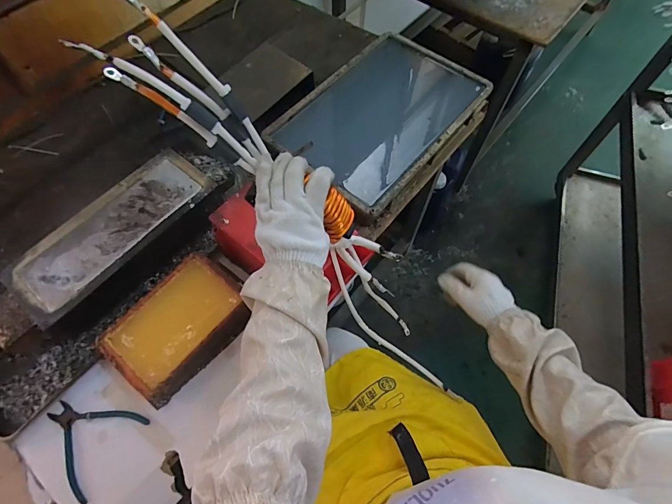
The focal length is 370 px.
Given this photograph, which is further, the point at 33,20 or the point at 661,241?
the point at 661,241

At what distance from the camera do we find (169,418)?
55.9 centimetres

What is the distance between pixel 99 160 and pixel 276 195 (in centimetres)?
58.4

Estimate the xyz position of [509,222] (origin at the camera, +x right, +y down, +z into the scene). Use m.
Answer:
(0.755, -0.127, 1.593)

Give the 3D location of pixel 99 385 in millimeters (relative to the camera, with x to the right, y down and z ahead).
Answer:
(-375, 212, 579)

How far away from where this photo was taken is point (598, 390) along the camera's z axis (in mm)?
424

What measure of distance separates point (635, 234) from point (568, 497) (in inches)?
38.39

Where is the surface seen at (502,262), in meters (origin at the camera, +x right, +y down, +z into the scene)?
(0.679, 0.042, 1.495)

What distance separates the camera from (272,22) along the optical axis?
1.014 metres

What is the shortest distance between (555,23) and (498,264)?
83.7 cm

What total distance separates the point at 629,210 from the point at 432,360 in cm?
82.5

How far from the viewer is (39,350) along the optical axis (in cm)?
60.2

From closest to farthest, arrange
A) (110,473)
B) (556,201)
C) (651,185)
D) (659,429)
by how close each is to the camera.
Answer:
(659,429) → (110,473) → (651,185) → (556,201)

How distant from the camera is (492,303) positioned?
1.706ft

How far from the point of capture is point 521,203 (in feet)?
5.298

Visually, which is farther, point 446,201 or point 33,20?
point 446,201

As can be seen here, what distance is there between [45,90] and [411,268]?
50.48 inches

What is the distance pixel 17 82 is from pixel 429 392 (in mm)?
1088

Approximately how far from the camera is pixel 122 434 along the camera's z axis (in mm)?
548

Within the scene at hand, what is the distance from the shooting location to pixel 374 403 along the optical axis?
0.598 m

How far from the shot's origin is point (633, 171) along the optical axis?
1072 mm

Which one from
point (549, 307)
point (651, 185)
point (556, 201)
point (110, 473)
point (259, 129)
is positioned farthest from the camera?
point (556, 201)

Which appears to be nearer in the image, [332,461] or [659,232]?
[332,461]
